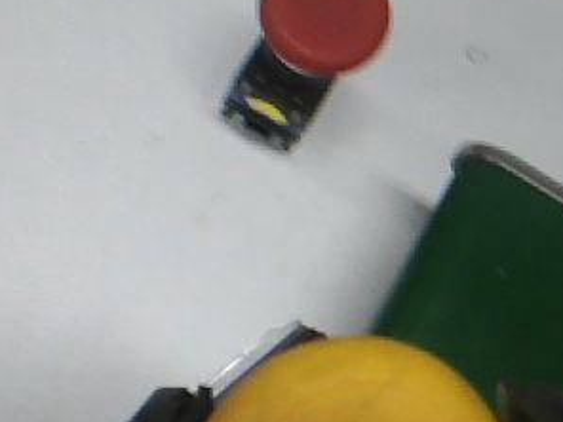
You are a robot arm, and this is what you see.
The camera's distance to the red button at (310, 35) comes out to 25.8 cm.
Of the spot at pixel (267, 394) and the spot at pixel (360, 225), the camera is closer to the spot at pixel (267, 394).
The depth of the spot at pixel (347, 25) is 26.1 cm.
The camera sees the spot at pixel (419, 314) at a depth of 25.2 cm.
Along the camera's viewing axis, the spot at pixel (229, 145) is 32.5 cm out.
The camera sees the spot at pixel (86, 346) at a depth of 30.0 cm.
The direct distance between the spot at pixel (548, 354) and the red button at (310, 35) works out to 11.1 cm.
